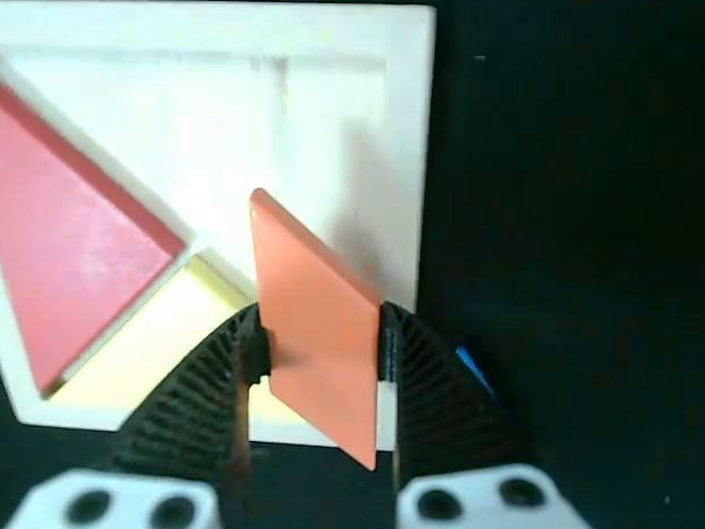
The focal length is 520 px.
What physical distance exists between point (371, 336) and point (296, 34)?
0.225 ft

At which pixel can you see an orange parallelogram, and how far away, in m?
(310, 272), 0.114 m

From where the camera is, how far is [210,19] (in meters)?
0.111

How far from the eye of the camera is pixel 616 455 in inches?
6.42

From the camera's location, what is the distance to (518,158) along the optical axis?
126 millimetres

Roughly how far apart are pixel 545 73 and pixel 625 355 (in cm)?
8.2

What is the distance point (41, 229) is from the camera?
138 mm

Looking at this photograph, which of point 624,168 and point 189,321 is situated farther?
point 189,321

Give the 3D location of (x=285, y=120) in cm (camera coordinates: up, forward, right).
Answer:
(3.5, 12.4, -1.6)

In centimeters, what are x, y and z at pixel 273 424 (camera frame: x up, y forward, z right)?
(-5.0, 16.3, -2.5)

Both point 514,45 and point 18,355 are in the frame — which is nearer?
point 514,45

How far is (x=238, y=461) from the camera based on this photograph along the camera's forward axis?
8.7cm

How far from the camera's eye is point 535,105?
4.74 inches

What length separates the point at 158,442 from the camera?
0.088 m

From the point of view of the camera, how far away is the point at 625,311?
14.2 cm

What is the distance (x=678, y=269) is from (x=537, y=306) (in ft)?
0.118

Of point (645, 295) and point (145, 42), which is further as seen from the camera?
point (645, 295)

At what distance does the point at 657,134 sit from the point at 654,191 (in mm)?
14
